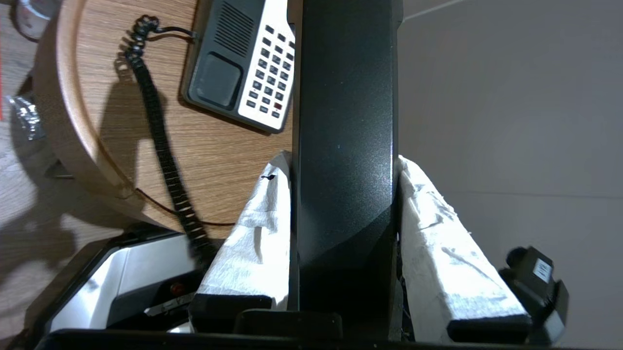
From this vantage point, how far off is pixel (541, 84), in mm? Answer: That's 698 mm.
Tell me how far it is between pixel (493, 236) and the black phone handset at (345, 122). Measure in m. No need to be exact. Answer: Roughly 0.77 m in a straight line.
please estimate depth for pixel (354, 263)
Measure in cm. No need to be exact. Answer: Around 11 cm.
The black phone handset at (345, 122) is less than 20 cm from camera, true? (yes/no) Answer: yes
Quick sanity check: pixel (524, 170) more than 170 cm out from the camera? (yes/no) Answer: no
